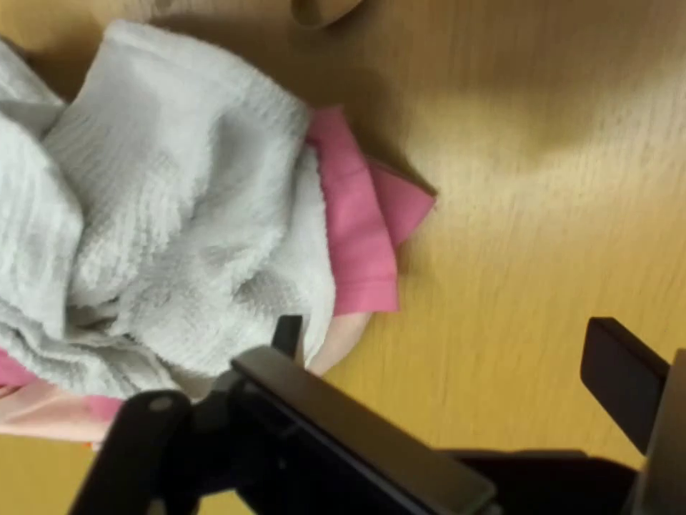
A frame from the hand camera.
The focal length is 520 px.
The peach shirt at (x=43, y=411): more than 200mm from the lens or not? Yes.
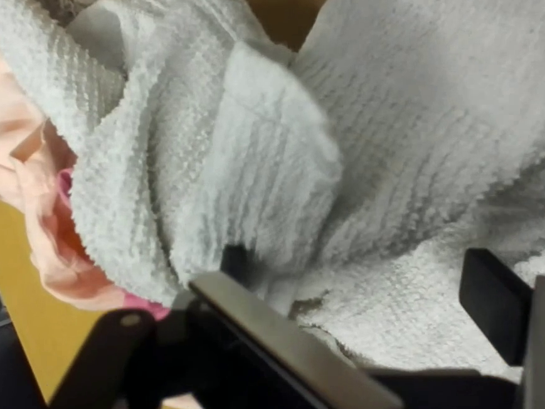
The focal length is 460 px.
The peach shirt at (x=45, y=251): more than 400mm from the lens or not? No.
